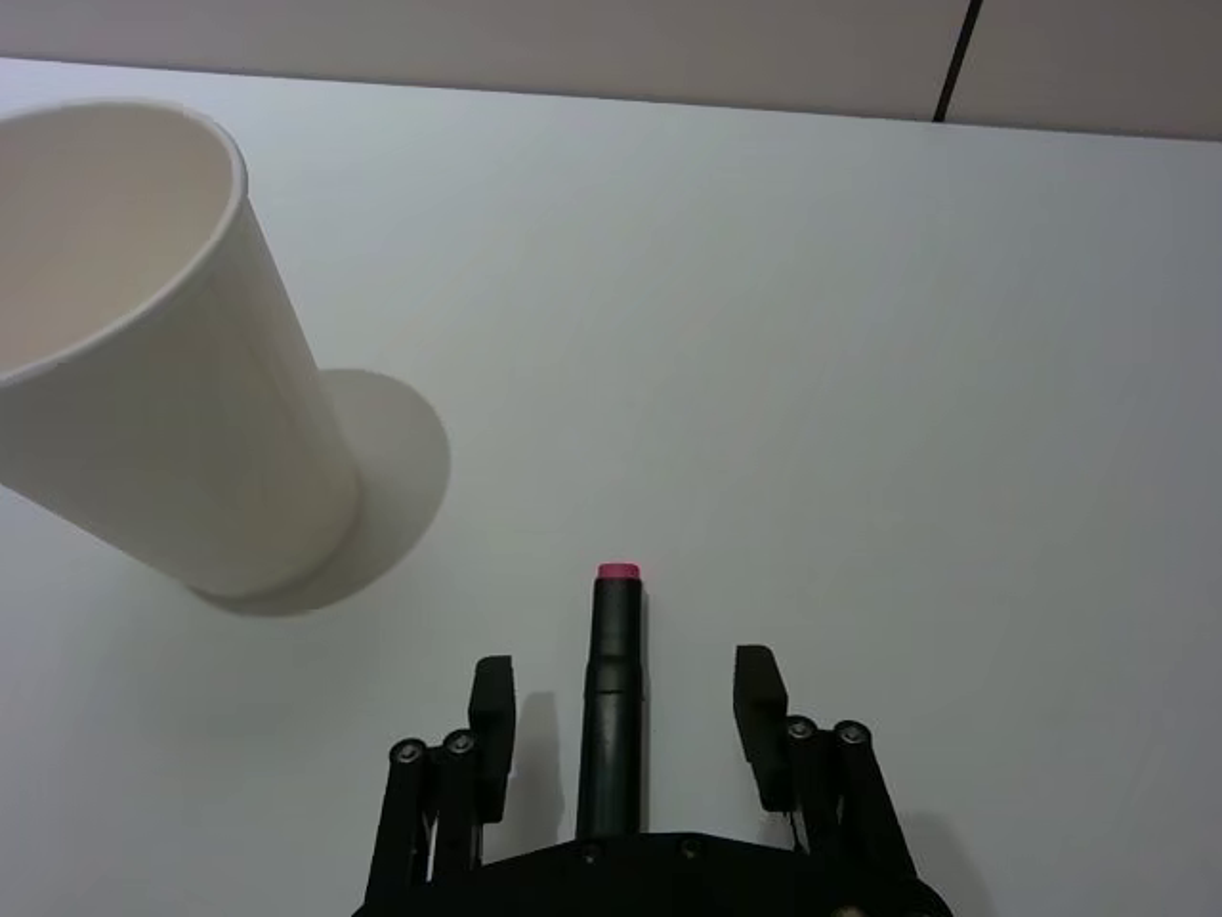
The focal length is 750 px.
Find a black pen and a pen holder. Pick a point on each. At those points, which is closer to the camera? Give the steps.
Black pen: pixel (611, 660), depth ~ 19.5 cm
Pen holder: pixel (155, 365), depth ~ 14.1 cm
Depths: 14.1 < 19.5
Closer: pen holder
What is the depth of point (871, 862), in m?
0.118
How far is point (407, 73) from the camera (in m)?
0.372
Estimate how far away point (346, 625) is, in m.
0.226
